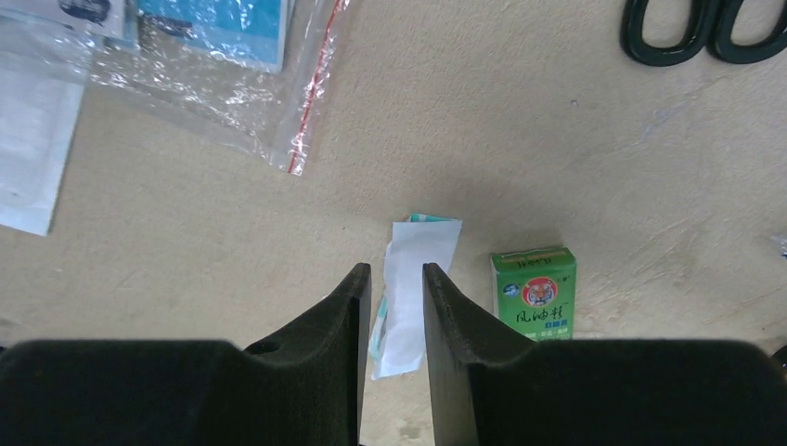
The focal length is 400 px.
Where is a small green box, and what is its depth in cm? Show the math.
Position in the image: (534, 274)
Edges: (493, 297), (574, 292)
Size in the image = √((574 - 493)² + (297 - 292)²) = 81 px
Actual size ≈ 3.5 cm
Depth = focal length · actual size / size in the image = 400 · 3.5 / 81 = 17.3 cm
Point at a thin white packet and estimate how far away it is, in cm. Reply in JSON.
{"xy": [421, 243], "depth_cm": 18.1}
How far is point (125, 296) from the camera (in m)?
0.195
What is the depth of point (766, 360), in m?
0.033
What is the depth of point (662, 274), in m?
0.193
